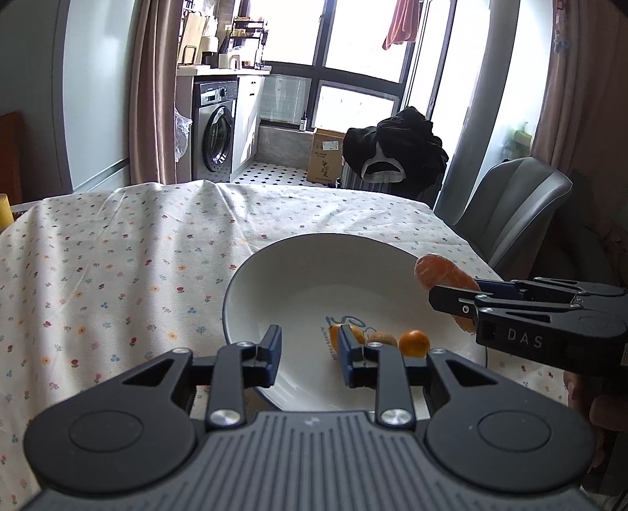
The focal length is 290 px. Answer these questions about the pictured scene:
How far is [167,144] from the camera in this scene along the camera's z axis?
1.073 m

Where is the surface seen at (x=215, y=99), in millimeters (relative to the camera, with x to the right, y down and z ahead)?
(-564, -963, 1477)

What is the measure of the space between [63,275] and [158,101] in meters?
1.004

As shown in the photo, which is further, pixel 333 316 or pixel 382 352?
pixel 333 316

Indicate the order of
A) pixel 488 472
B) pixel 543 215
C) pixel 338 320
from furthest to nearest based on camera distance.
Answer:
pixel 543 215
pixel 338 320
pixel 488 472

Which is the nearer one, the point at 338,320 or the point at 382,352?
the point at 382,352

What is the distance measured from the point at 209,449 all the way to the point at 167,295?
0.698 feet

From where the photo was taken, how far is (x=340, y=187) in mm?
1318

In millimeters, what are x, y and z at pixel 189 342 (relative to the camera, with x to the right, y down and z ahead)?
(-92, 62, 204)

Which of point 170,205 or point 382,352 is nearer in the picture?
point 382,352

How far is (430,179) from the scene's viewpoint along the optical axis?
3.579 feet

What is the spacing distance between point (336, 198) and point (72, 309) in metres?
0.398

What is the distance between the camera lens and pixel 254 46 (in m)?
2.069

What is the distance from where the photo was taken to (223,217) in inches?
14.00

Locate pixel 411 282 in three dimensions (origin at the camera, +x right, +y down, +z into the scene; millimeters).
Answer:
(98, 19, 271)

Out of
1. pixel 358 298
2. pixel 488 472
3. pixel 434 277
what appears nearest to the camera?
pixel 488 472

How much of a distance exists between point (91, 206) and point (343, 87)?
8.652ft

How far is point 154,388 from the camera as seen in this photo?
6.5 centimetres

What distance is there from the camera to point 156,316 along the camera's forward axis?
0.208 m

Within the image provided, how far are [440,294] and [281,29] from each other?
2934 millimetres

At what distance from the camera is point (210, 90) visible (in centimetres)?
137.9

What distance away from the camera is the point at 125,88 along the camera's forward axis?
76.2cm
